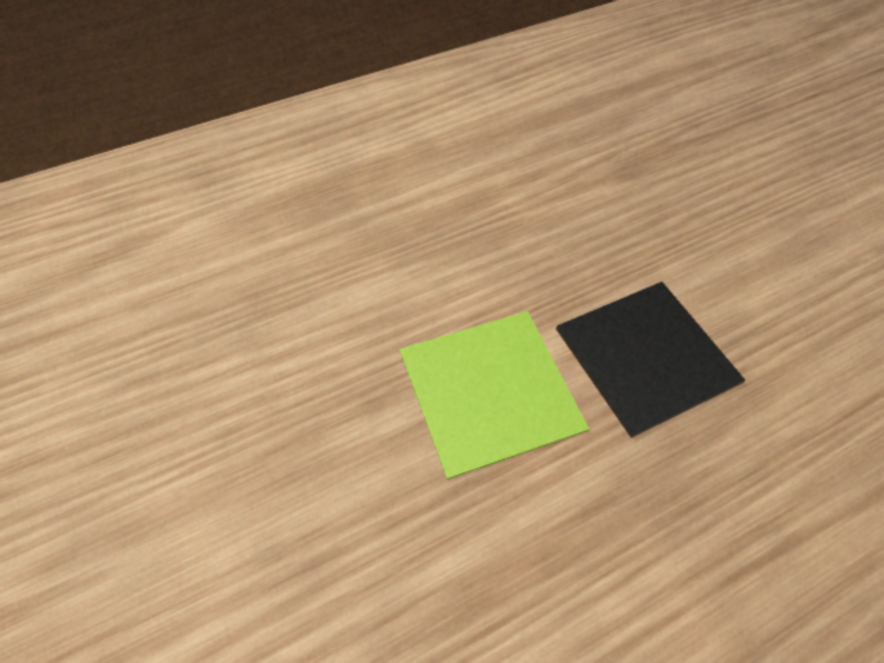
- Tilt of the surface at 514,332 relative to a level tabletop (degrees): 0
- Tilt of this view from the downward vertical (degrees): 32
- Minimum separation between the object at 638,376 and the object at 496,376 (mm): 11
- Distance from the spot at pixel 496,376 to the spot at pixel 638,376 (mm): 79
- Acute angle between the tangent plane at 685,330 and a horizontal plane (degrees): 0
